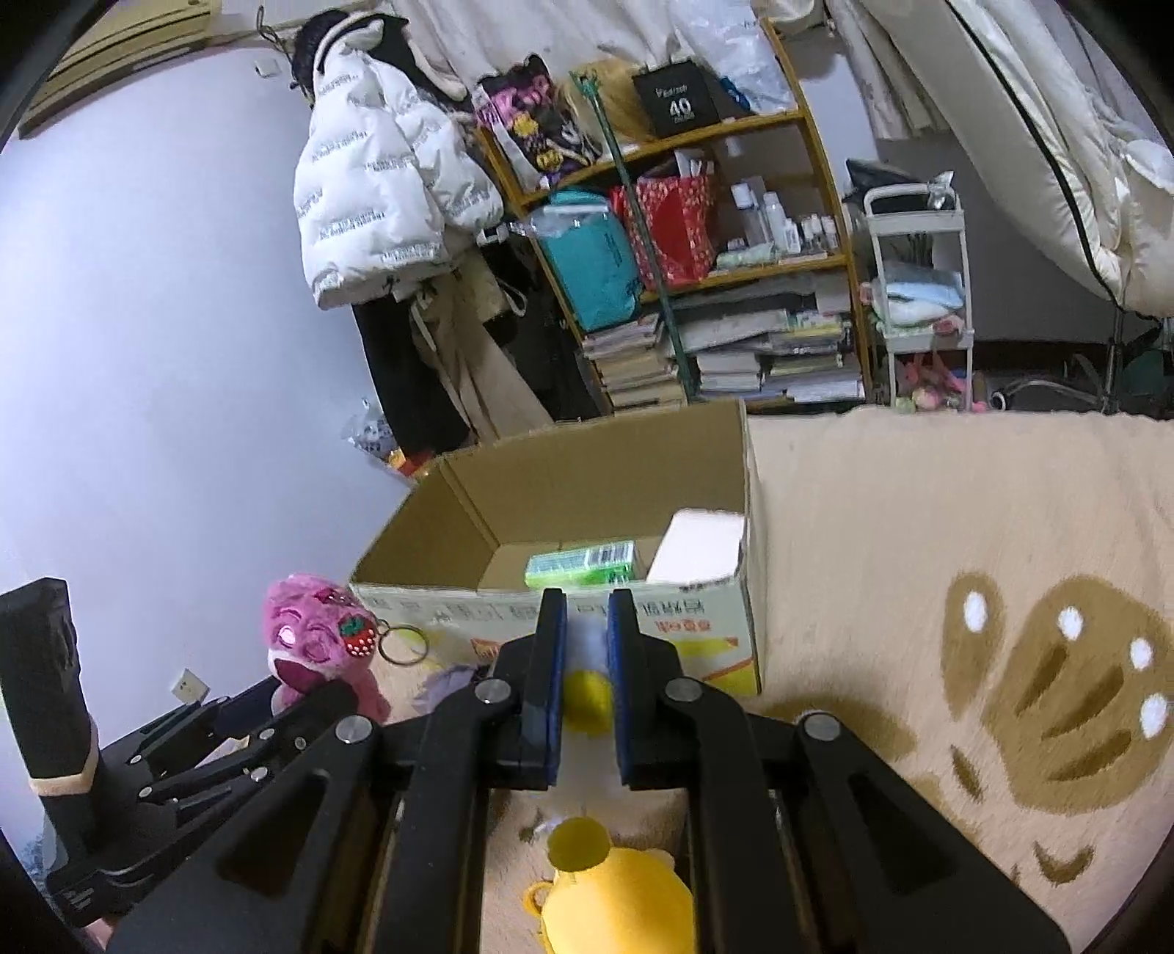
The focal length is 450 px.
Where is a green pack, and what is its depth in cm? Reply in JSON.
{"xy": [580, 563], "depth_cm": 28.3}
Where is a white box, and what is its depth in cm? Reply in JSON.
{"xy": [698, 547], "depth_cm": 25.5}
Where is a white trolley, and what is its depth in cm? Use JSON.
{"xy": [917, 223], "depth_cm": 50.6}
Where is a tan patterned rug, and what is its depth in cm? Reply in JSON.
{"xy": [954, 550], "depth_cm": 22.8}
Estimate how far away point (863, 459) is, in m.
0.330
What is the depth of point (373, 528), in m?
1.252
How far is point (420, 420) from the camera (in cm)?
108.7
